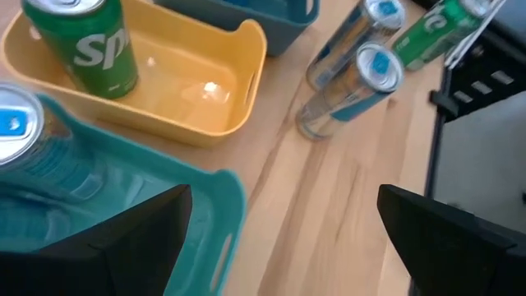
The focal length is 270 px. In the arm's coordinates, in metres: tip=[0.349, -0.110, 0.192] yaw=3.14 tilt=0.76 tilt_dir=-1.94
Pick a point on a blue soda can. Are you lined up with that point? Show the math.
Blue soda can: pixel (50, 164)
Where the gripper would land, going straight down: (222, 225)
Offset right in the picture: about -0.124 m
Offset up in the picture: about 0.031 m
Picture right, in the arm's axes = (cos(yaw), sin(yaw)) = (cos(3.14), sin(3.14)) = (-1.000, 0.002)
Picture up, in the arm's axes = (-sin(yaw), cos(yaw)) = (-0.002, -1.000)
Move = offset right * picture right + offset up * picture up = -0.124 * (-1.000, 0.002) + 0.031 * (-0.002, -1.000) = (0.124, -0.031) m
Goal = tip + move = (0.349, -0.110) + (0.124, -0.031) = (0.473, -0.141) m
Length of the move = sqrt(0.124^2 + (-0.031)^2) = 0.128 m
Lined up (within 0.02 m)? 0.128 >= 0.02, so no
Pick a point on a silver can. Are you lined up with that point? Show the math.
Silver can: pixel (371, 78)
Where the gripper would land, going straight down: (222, 225)
Offset right in the picture: about 0.113 m
Offset up in the picture: about 0.125 m
Picture right, in the arm's axes = (cos(yaw), sin(yaw)) = (cos(3.14), sin(3.14)) = (-1.000, 0.002)
Picture up, in the arm's axes = (-sin(yaw), cos(yaw)) = (-0.002, -1.000)
Move = offset right * picture right + offset up * picture up = 0.113 * (-1.000, 0.002) + 0.125 * (-0.002, -1.000) = (-0.113, -0.125) m
Goal = tip + move = (0.349, -0.110) + (-0.113, -0.125) = (0.236, -0.235) m
Length of the move = sqrt((-0.113)^2 + (-0.125)^2) = 0.169 m
Lined up (within 0.02 m)? 0.169 >= 0.02, so no
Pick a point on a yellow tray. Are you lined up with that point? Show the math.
Yellow tray: pixel (189, 103)
Where the gripper would land, going straight down: (222, 225)
Offset right in the picture: about -0.042 m
Offset up in the picture: about 0.146 m
Picture right, in the arm's axes = (cos(yaw), sin(yaw)) = (cos(3.14), sin(3.14)) = (-1.000, 0.002)
Picture up, in the arm's axes = (-sin(yaw), cos(yaw)) = (-0.002, -1.000)
Move = offset right * picture right + offset up * picture up = -0.042 * (-1.000, 0.002) + 0.146 * (-0.002, -1.000) = (0.042, -0.146) m
Goal = tip + move = (0.349, -0.110) + (0.042, -0.146) = (0.391, -0.256) m
Length of the move = sqrt(0.042^2 + (-0.146)^2) = 0.152 m
Lined up (within 0.02 m)? 0.152 >= 0.02, so no
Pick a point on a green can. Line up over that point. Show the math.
Green can: pixel (79, 25)
Where the gripper would land, going straight down: (222, 225)
Offset right in the picture: about -0.126 m
Offset up in the picture: about 0.134 m
Picture right, in the arm's axes = (cos(yaw), sin(yaw)) = (cos(3.14), sin(3.14)) = (-1.000, 0.002)
Picture up, in the arm's axes = (-sin(yaw), cos(yaw)) = (-0.002, -1.000)
Move = offset right * picture right + offset up * picture up = -0.126 * (-1.000, 0.002) + 0.134 * (-0.002, -1.000) = (0.126, -0.134) m
Goal = tip + move = (0.349, -0.110) + (0.126, -0.134) = (0.475, -0.244) m
Length of the move = sqrt(0.126^2 + (-0.134)^2) = 0.184 m
Lined up before moving (within 0.02 m)? 0.184 >= 0.02, so no
